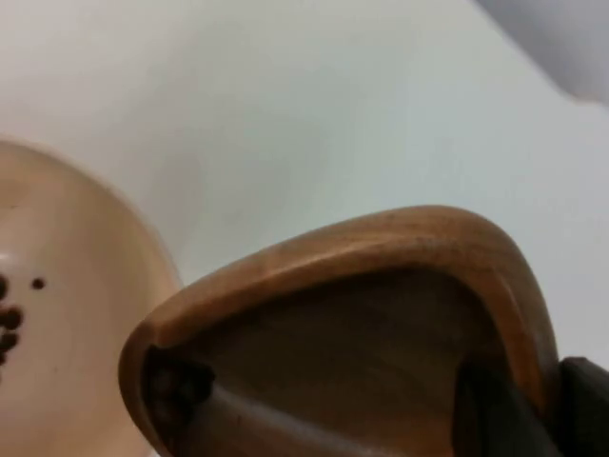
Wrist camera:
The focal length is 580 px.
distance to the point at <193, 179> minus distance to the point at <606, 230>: -124mm.
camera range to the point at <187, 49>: 363mm.
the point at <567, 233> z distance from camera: 461mm.
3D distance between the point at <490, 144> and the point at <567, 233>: 96mm.
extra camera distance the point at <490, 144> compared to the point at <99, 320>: 119mm.
